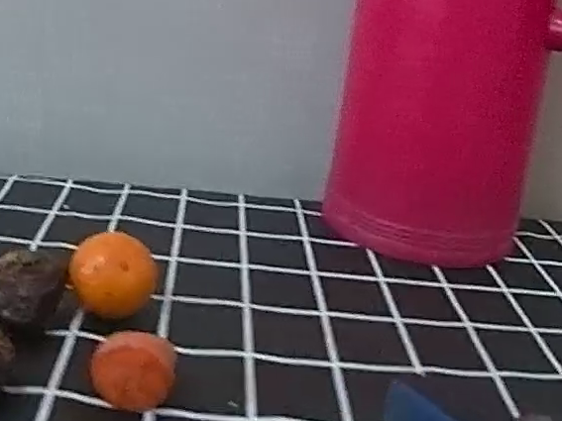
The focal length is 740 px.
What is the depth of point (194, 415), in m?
0.272
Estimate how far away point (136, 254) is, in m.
0.327
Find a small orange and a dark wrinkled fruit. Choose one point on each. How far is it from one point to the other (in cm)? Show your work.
Small orange: pixel (110, 269), depth ≈ 31.9 cm
Dark wrinkled fruit: pixel (16, 287), depth ≈ 30.6 cm
Offset across the image ≈ 4.0 cm
Depth offset = 31.9 - 30.6 = 1.3 cm
Distance = √(offset across the image² + depth offset²) = √(4.0² + 1.3²) = 4.2 cm
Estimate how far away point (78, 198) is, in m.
0.474
